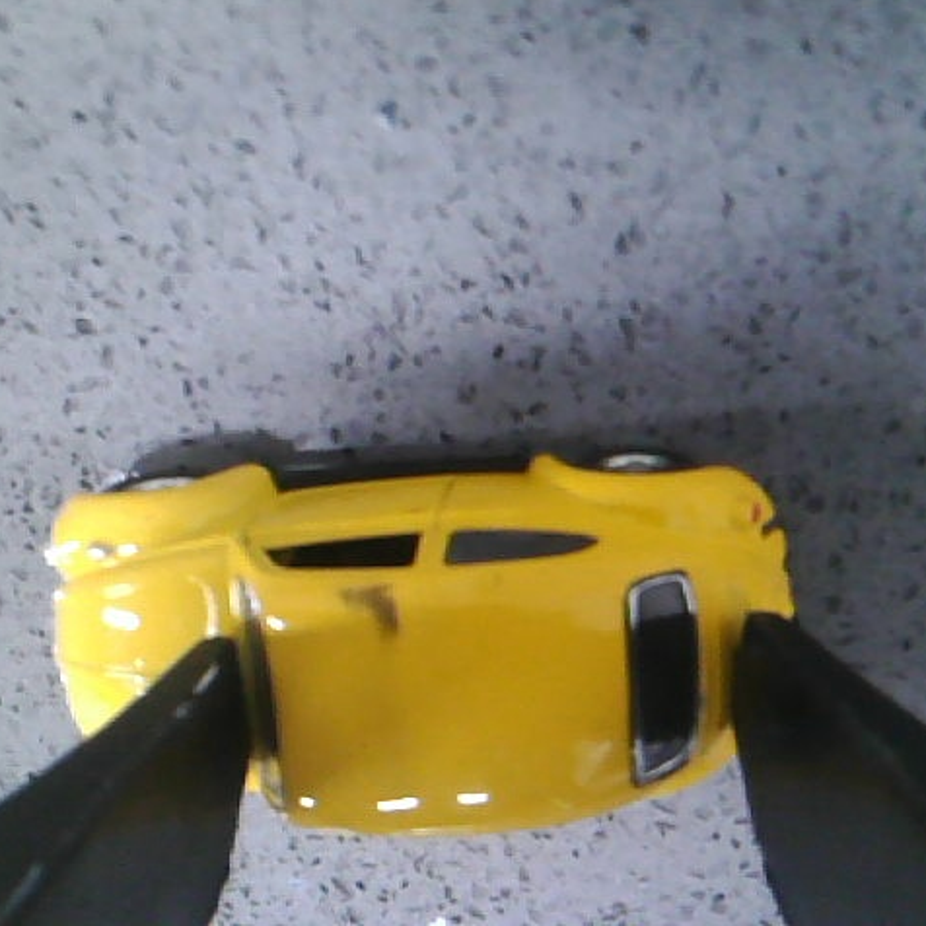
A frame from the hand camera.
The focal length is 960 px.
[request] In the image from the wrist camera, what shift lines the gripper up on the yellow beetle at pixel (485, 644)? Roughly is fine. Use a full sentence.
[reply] Lining up the fingers on the yellow beetle at pixel (485, 644) means moving them 0 cm to the left and 1 cm up.
